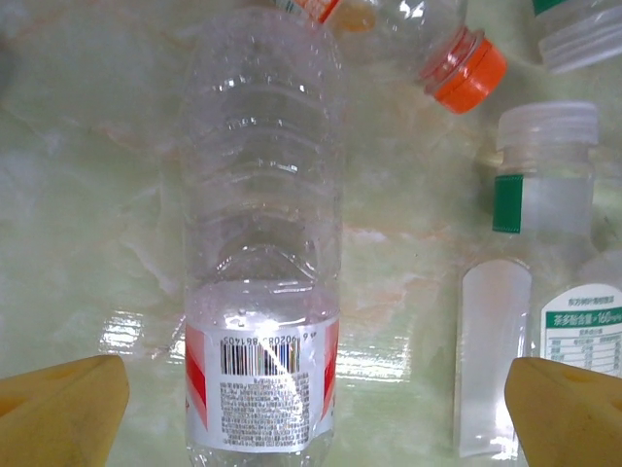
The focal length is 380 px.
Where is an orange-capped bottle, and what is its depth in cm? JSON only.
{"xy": [466, 68], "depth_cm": 15.9}
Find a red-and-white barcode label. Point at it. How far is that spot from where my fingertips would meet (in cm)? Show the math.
Where the fingertips would meet: pixel (315, 352), depth ≈ 9.5 cm
Red-and-white barcode label: pixel (260, 389), depth ≈ 13.5 cm
Ahead = object depth − fingertip depth = 13.5 − 9.5 = 4.0 cm
Right of the fingertips ≈ -1.9 cm
Down from the fingertips ≈ 2.6 cm
Straight-line distance = √(ahead² + right² + down²) = √(4.0² + (-1.9)² + 2.6²) = 5.1 cm
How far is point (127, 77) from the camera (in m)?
0.170
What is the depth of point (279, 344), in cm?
13.5
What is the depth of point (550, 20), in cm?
17.3
